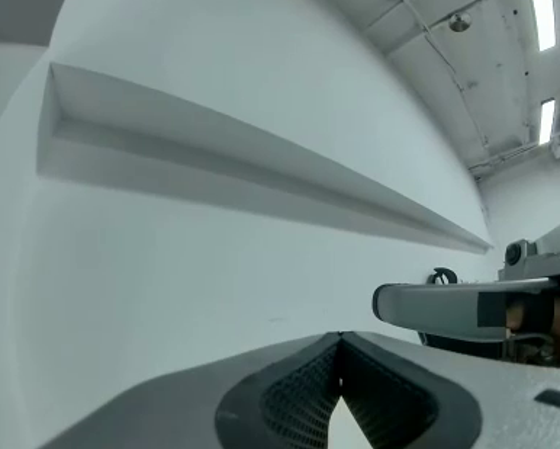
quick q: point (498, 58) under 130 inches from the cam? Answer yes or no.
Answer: Yes.
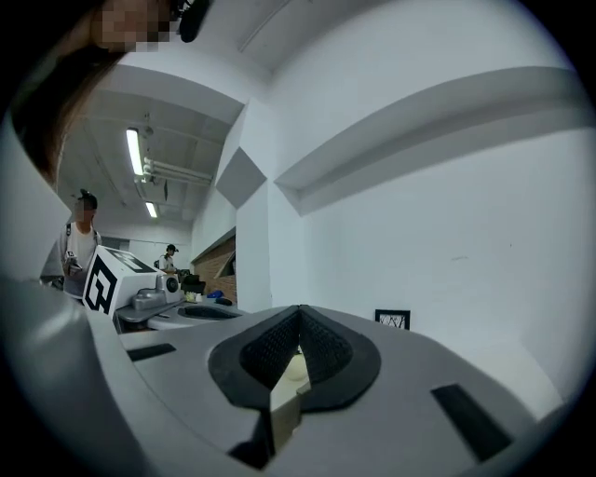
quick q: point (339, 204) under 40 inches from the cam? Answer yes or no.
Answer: Yes.
